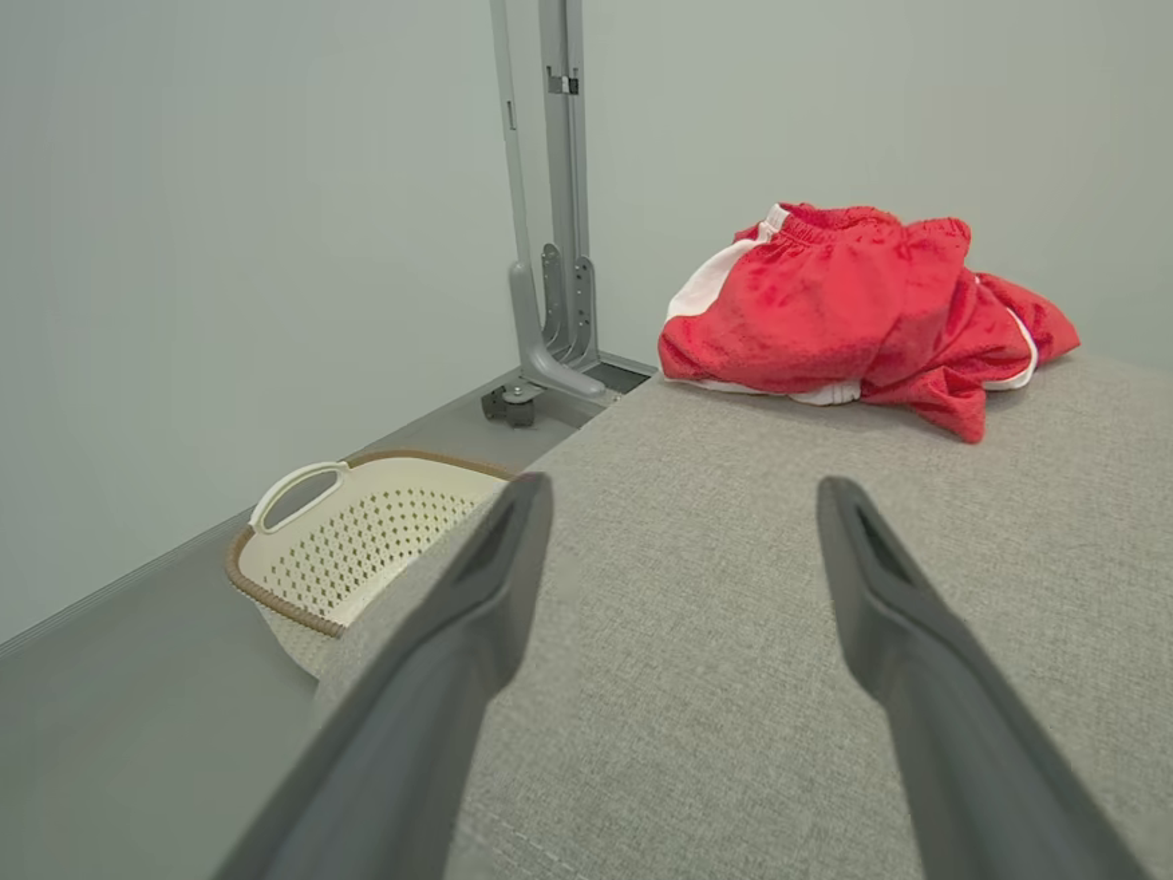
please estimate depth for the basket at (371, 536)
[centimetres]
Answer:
73.5 centimetres
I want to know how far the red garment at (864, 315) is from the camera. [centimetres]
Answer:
34.5 centimetres
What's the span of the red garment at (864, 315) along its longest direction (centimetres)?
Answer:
25.9 centimetres
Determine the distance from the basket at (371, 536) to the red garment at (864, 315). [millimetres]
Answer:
608 millimetres
